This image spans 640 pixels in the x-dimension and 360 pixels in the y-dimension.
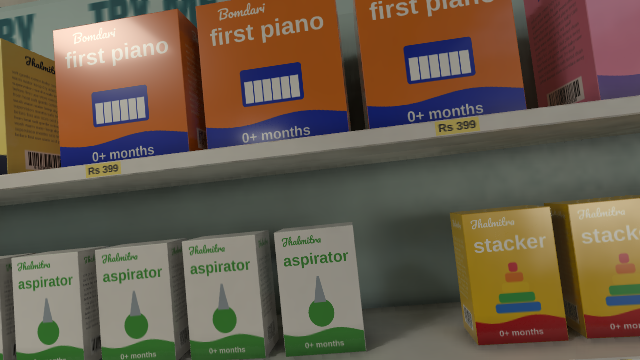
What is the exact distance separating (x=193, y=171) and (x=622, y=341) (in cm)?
69.5

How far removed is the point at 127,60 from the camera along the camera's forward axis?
63.0 cm

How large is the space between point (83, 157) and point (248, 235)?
1.067 feet

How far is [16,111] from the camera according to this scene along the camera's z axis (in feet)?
2.205

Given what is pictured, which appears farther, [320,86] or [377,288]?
[377,288]

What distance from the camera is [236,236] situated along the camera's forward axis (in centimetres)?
59.9

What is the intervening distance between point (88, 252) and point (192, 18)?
1.889 feet

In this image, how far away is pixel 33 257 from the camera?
0.640m

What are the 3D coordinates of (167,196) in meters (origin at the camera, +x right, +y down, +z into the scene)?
(-0.362, 0.039, 0.857)

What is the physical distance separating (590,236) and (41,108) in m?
1.008

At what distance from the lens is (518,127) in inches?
19.65

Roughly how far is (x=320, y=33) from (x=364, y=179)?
33.5cm

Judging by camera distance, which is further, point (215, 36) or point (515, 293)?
point (215, 36)

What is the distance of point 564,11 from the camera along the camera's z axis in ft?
1.950

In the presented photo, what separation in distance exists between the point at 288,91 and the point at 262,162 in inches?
4.93

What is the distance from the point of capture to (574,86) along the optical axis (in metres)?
0.590

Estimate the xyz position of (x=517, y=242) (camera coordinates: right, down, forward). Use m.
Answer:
(0.300, 0.095, 0.549)

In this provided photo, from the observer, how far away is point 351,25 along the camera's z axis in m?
0.826

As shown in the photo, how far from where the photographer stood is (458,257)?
61.0 cm

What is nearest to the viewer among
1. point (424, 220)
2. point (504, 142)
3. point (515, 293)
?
point (515, 293)

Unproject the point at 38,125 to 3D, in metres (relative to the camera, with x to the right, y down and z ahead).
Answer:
(-0.557, -0.108, 0.714)

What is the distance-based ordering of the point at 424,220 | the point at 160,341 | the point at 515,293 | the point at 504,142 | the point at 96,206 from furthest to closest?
the point at 96,206
the point at 424,220
the point at 504,142
the point at 160,341
the point at 515,293
